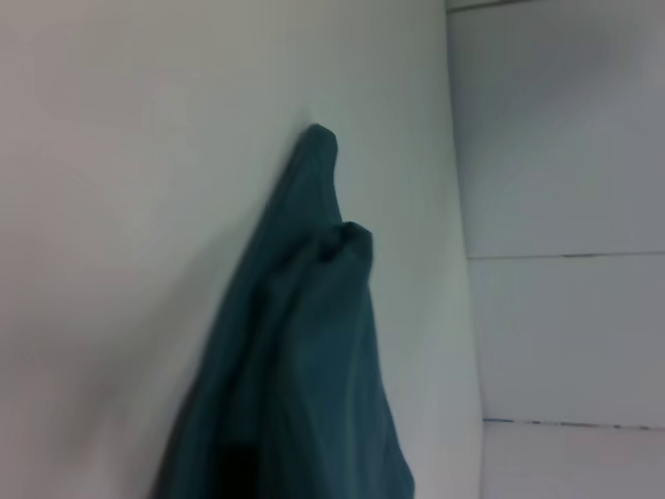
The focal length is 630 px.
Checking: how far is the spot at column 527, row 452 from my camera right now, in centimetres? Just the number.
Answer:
115.7
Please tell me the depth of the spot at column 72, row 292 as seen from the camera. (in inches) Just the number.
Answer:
6.3
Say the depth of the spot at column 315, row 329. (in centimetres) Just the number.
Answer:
24.0
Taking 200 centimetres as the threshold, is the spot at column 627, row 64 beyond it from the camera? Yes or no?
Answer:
No
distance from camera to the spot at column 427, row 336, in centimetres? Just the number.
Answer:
65.7
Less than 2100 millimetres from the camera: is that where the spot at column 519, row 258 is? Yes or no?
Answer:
Yes
